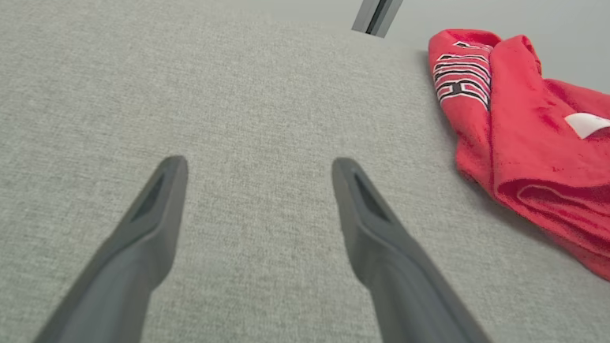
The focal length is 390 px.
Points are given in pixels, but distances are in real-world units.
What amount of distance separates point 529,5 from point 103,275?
861 millimetres

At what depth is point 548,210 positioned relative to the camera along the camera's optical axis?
0.741 ft

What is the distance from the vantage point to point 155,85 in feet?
0.742

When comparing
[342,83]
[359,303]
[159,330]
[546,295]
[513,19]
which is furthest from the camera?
[513,19]

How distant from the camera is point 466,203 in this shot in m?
0.234

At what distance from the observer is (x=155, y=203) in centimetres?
8.6

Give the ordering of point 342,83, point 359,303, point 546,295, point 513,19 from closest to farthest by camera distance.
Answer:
point 359,303
point 546,295
point 342,83
point 513,19

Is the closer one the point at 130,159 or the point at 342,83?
the point at 130,159

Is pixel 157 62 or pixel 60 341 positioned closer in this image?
pixel 60 341

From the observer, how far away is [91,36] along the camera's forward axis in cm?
24.6

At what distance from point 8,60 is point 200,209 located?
0.151 m

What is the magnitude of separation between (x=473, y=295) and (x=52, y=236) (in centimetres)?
18.6

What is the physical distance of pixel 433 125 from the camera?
0.287 metres

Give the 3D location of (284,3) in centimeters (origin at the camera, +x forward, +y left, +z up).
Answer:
(68.1, 3.7, 30.3)

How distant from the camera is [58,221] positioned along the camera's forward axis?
0.150 metres

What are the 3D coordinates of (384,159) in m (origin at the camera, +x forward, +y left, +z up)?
(0.240, -0.048, 0.007)

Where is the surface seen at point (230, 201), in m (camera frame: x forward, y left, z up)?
(0.184, 0.035, -0.014)

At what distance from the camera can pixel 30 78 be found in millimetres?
200

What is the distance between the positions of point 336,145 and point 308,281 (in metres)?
0.093

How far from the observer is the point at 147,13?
29.5 centimetres

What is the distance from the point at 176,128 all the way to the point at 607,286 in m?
0.250

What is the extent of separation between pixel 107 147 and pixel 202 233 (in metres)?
0.067

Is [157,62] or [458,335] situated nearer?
[458,335]
